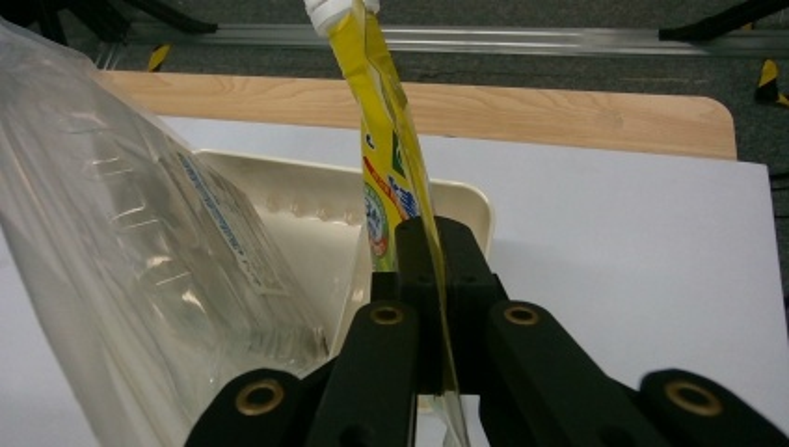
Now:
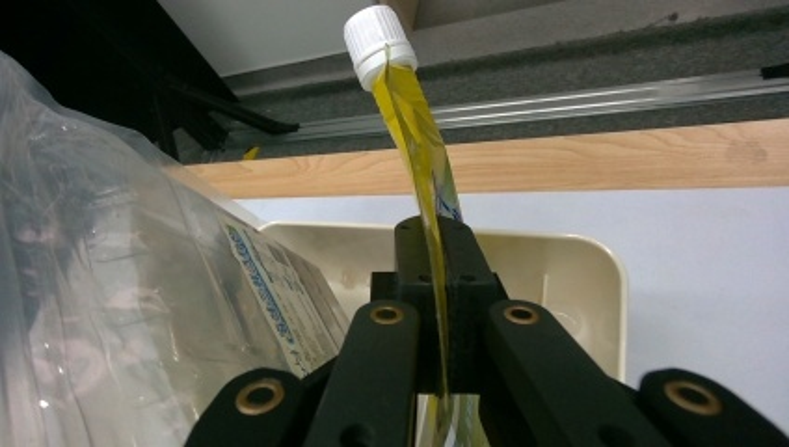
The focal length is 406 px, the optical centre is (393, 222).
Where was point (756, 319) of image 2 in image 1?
[585, 250]
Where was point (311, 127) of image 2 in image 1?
[231, 30]
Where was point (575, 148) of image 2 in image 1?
[483, 98]
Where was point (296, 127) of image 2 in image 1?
[214, 28]
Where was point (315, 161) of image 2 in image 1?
[240, 82]
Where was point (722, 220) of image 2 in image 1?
[580, 174]
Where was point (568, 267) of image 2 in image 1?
[456, 206]
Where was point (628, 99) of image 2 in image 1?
[548, 42]
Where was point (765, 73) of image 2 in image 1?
[662, 35]
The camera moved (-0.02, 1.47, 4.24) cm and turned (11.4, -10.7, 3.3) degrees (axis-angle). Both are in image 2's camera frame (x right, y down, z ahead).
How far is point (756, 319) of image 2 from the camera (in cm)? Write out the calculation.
Match in image 1: (585, 250)
Lens distortion: small
Without the rotation = (585, 250) rotated by (-11.4, 10.7, -3.3) degrees = (701, 327)
Shift in x = 701 − 756 = -55 px
Pixels from centre = 701 − 393 = 308 px
Depth = (focal length × move right − pixels from centre × move ahead) / shift = (406 × (-0.02) − 308 × 4.24) / (-55) = (-8.12 − 1305.92) / (-55) = -1314.04 / (-55) = 23.9 cm
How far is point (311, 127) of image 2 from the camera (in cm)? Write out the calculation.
Match in image 1: (231, 30)
Lens distortion: small
Without the rotation = (231, 30) rotated by (-11.4, 10.7, -3.3) degrees = (314, 135)
Shift in y = 135 − 127 = 8 px, too small to triangulate
Depth by eye ≈ 142.6 cm
